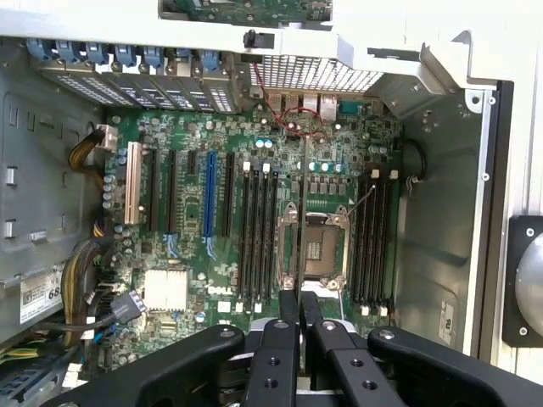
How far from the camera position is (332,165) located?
1.207 ft

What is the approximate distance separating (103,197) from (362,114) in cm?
30.6

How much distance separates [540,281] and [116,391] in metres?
0.453

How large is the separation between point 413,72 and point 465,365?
20.6cm

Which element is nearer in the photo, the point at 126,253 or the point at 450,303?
the point at 450,303

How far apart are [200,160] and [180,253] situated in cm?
10.5

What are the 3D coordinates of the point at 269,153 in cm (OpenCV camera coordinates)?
(-0.1, -5.8, 36.4)

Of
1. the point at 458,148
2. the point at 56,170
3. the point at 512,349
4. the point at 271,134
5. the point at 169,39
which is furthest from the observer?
the point at 512,349

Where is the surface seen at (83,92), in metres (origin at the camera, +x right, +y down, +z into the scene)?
(-0.176, -0.108, 0.312)

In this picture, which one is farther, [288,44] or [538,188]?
[538,188]

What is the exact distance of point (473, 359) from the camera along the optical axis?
87 millimetres

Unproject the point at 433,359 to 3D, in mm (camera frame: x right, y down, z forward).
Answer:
(43, 41, 88)

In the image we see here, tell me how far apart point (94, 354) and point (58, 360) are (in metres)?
0.048

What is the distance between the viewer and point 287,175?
36.7 cm

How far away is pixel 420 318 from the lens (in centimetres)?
31.5

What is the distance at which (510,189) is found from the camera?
0.379 metres

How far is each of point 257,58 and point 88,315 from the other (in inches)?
11.16

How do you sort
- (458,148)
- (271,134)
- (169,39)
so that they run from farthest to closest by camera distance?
(271,134) > (458,148) > (169,39)

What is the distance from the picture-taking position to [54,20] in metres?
0.207

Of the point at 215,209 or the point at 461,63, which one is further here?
the point at 215,209

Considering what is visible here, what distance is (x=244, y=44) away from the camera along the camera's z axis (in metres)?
0.212

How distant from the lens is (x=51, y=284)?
0.298 m

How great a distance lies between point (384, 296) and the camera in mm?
376
